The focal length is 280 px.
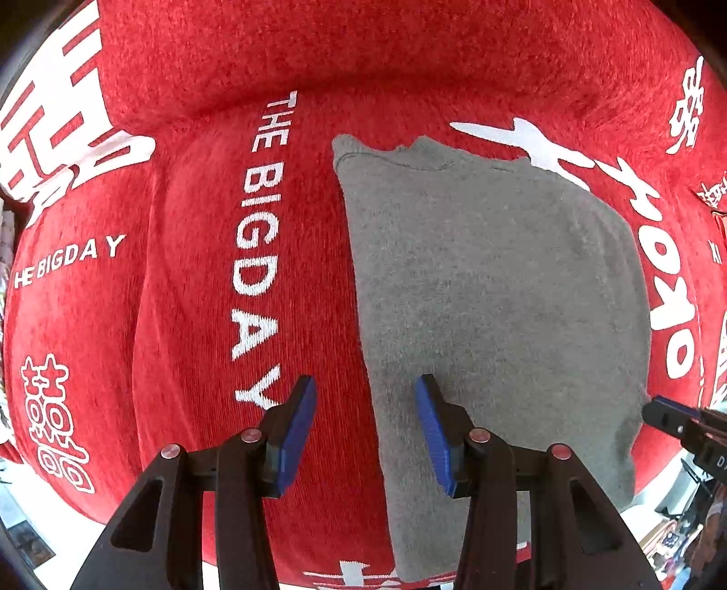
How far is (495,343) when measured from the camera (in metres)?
0.124

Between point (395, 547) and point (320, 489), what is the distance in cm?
6.0

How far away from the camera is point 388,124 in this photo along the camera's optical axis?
0.686 ft

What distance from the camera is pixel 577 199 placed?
149 millimetres

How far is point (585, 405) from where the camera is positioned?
0.388ft

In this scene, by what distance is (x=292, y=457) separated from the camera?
76mm

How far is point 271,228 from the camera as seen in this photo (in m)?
0.184

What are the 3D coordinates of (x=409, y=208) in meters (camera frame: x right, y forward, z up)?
(0.024, 0.141, 0.053)

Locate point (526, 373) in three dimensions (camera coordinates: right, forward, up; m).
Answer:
(0.081, 0.121, -0.033)

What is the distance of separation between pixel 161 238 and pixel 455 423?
0.857ft

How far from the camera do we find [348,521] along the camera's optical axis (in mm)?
145

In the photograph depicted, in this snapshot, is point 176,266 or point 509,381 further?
point 176,266

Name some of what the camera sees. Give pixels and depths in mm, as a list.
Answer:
- grey garment (495, 290): 128 mm
- red blanket (191, 317): 174 mm

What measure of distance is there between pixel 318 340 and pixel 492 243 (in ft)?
0.374

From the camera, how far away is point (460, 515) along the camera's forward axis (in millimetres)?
110

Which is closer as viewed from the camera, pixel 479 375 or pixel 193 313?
pixel 479 375

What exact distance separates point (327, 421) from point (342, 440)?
0.048 ft
